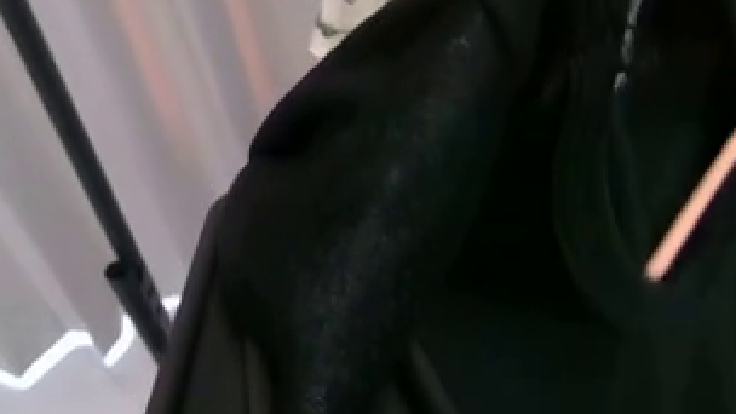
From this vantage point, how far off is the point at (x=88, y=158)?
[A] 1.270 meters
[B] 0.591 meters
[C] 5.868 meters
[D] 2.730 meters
B
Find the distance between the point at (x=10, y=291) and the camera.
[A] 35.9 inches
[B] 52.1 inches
B
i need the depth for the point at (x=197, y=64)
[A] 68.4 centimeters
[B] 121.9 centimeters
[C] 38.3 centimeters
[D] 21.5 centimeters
B
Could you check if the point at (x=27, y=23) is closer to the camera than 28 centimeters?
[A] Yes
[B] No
B
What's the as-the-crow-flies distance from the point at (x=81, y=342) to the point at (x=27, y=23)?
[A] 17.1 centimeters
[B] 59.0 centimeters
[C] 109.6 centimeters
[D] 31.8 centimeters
C
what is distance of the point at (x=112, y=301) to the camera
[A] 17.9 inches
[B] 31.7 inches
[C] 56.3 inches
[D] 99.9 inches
C
